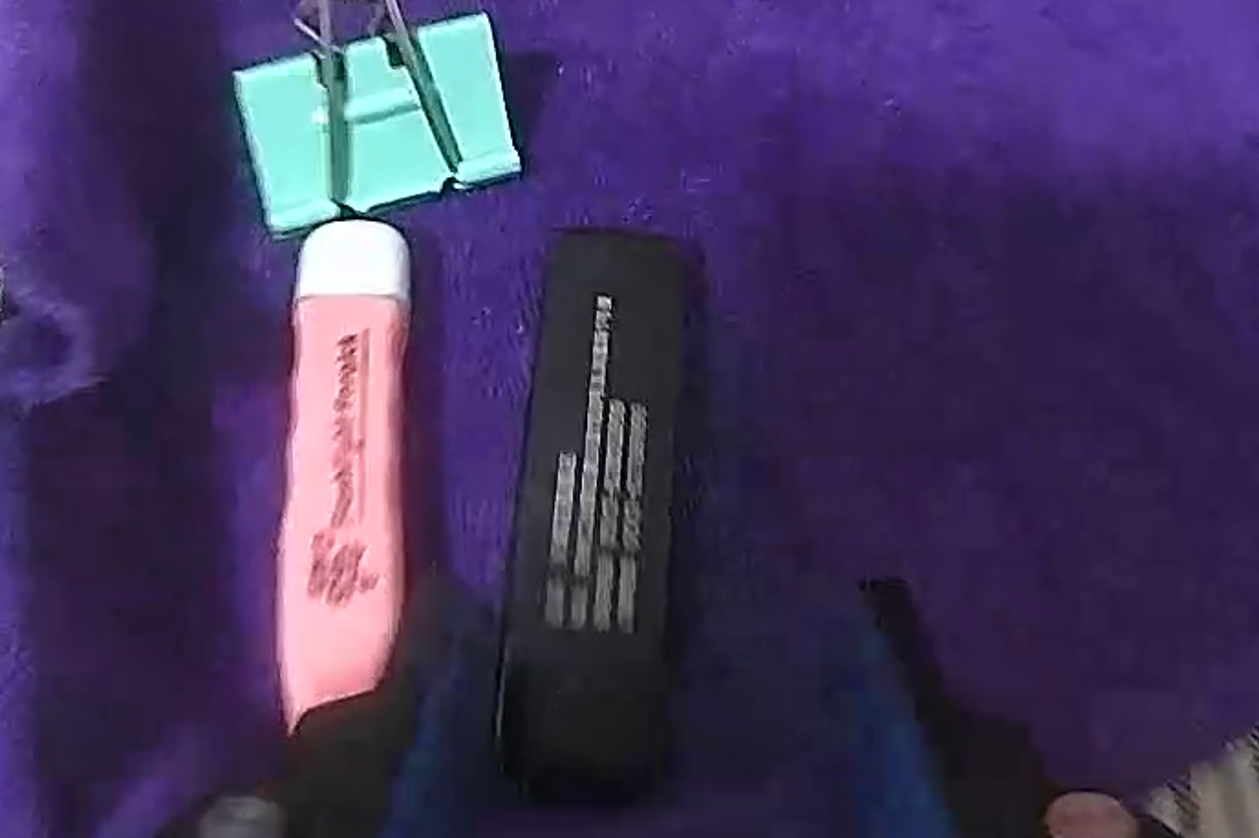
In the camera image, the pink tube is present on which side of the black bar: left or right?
left

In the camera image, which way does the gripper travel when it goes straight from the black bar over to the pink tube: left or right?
left

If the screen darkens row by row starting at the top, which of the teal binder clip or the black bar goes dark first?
the teal binder clip

